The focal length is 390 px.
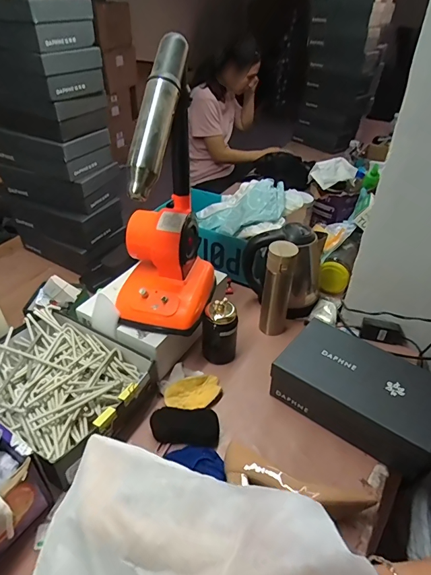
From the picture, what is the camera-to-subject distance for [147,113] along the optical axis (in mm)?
603

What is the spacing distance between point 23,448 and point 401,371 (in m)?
0.659

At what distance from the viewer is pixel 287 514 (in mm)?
319

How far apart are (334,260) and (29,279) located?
0.851 m

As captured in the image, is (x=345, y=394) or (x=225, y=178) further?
(x=225, y=178)

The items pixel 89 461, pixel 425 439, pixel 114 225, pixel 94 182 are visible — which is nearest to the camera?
pixel 89 461

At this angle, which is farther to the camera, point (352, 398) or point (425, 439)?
point (352, 398)

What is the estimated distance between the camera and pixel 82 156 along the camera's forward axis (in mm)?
975

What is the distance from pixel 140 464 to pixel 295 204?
89.6 cm

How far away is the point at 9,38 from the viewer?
0.830 m

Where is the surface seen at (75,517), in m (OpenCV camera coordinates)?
(-0.132, 0.216, 0.366)

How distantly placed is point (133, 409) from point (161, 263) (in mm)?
294

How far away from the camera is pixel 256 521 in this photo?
1.041ft

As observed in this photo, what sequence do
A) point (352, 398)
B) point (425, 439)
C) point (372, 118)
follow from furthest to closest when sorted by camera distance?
point (372, 118)
point (352, 398)
point (425, 439)

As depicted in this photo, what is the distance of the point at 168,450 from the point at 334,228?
31.27 inches

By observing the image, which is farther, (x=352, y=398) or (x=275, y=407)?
(x=275, y=407)

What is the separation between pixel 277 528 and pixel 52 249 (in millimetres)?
1050

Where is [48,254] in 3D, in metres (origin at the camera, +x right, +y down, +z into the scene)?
(-0.504, -0.099, 1.182)

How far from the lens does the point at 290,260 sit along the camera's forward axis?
82.2 centimetres

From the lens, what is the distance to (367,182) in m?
1.247

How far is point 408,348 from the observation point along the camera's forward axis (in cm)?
93.4

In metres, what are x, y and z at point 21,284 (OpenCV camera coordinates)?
(-0.541, -0.008, 1.088)

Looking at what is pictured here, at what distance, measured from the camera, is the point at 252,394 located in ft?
2.750
